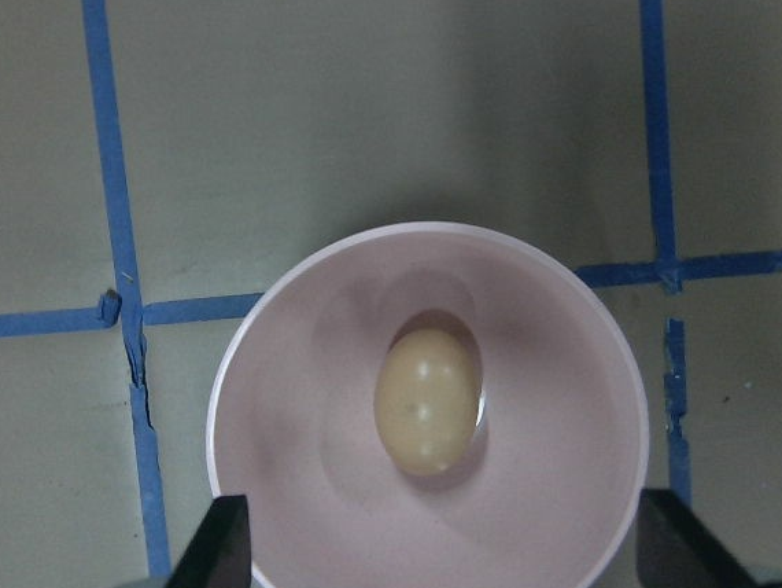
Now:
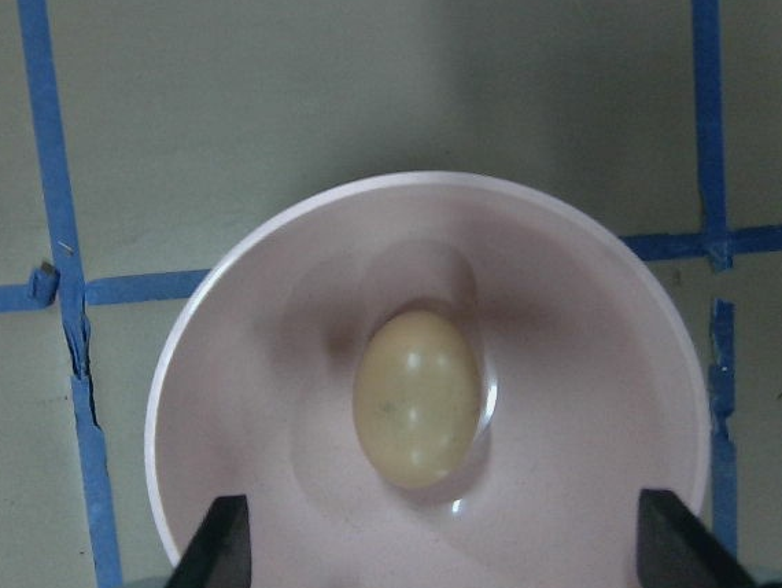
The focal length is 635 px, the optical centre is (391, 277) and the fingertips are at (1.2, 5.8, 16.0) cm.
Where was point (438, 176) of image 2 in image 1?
[436, 225]
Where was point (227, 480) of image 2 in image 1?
[265, 472]
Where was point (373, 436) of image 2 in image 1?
[390, 432]
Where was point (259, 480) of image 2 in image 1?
[291, 470]
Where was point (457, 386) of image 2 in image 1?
[458, 391]
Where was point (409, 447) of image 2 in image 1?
[419, 441]
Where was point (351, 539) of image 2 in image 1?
[367, 519]
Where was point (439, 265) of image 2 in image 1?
[444, 291]
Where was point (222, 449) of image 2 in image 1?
[262, 447]
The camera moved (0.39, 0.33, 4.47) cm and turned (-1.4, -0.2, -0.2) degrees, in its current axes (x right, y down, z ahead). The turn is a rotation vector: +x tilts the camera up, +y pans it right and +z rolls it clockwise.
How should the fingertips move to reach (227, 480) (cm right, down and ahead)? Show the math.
Match in image 1: (265, 472)
Lens distortion: small
With the camera's turn undone = (265, 472) rotated by (1.4, 0.2, 0.2) degrees = (268, 455)
Shift in x = 268 - 227 = 41 px
Pixels from centre = 268 - 391 = -123 px
Depth = (focal length * move right - pixels from centre * move ahead) / shift = (635 * 0.39 - (-123) * 4.47) / 41 = (247.65 - (-549.81)) / 41 = 797.46 / 41 = 19.5 cm
Right of the camera = (x - centre x) * depth / focal length = (227 - 391) * 19.5 / 635 = -5.0 cm
Down from the camera = (y - centre y) * depth / focal length = (480 - 277) * 19.5 / 635 = 6.2 cm
Offset = (right, down, depth) - fingertips = (-5.0, 6.2, 19.5) - (1.2, 5.8, 16.0) = (-6.2, 0.4, 3.5) cm
Is that point where the fingertips would close? no
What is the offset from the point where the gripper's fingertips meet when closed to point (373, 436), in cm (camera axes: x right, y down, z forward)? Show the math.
Match in image 1: (390, 432)
Lens distortion: small
With the camera's turn undone = (390, 432) rotated by (1.4, 0.2, 0.2) degrees = (392, 416)
Shift in y = 416 - 436 = -20 px
Pixels from centre = 416 - 277 = 139 px
Depth = (focal length * move down - pixels from centre * move ahead) / shift = (635 * 0.33 - 139 * 4.47) / (-20) = (209.55 - 621.33) / (-20) = -411.78 / (-20) = 20.6 cm
Right of the camera = (x - centre x) * depth / focal length = (373 - 391) * 20.6 / 635 = -0.6 cm
Down from the camera = (y - centre y) * depth / focal length = (436 - 277) * 20.6 / 635 = 5.2 cm
Offset = (right, down, depth) - fingertips = (-0.6, 5.2, 20.6) - (1.2, 5.8, 16.0) = (-1.8, -0.6, 4.6) cm
Is that point where the fingertips would close? no
